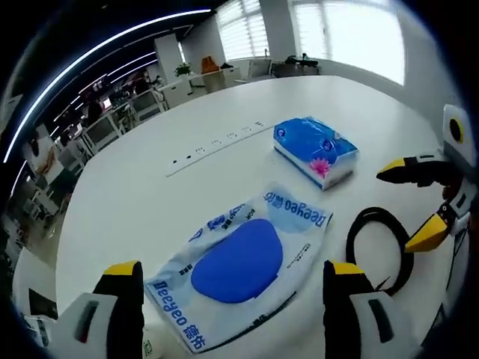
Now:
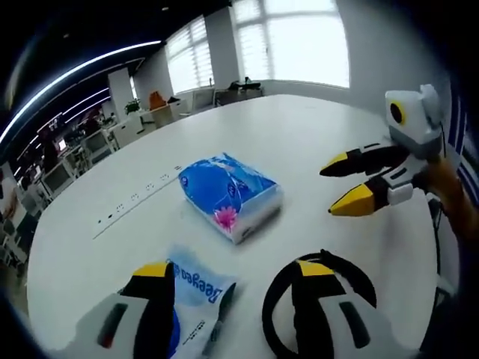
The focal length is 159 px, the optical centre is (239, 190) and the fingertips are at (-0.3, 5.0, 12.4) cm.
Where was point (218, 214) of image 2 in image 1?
[314, 162]
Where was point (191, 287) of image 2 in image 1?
[294, 216]
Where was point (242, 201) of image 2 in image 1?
[337, 155]
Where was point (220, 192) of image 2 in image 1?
[314, 146]
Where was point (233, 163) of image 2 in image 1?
[324, 125]
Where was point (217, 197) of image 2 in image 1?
[311, 149]
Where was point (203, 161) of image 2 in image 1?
[296, 119]
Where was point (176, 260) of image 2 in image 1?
[280, 194]
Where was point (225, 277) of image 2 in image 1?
[325, 210]
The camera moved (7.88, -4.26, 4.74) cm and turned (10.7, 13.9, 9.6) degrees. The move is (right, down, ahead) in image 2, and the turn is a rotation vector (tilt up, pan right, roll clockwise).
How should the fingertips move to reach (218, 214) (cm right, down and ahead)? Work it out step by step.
In image 1: (314, 162)
Lens distortion: too large to triangulate
Estimated depth ≈ 19.4 cm
Right of the camera = (x - centre x) × depth / focal length = (218 - 239) × 19.4 / 159 = -2.6 cm
Down from the camera = (y - centre y) × depth / focal length = (214 - 190) × 19.4 / 159 = 2.9 cm
From the fingertips = (right, down, depth) - fingertips = (-2.6, 2.9, 19.4) - (-0.3, 5.0, 12.4) = (-2.3, -2.1, 7.0) cm
Is that point where the fingertips would close? no
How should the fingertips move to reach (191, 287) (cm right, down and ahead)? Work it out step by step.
In image 1: (294, 216)
Lens distortion: too large to triangulate
Estimated depth ≈ 13.4 cm
Right of the camera ≈ -4.8 cm
Down from the camera ≈ 9.9 cm
From the fingertips = (right, down, depth) - fingertips = (-4.8, 9.9, 13.4) - (-0.3, 5.0, 12.4) = (-4.5, 4.9, 1.0) cm
Is that point where the fingertips would close? no
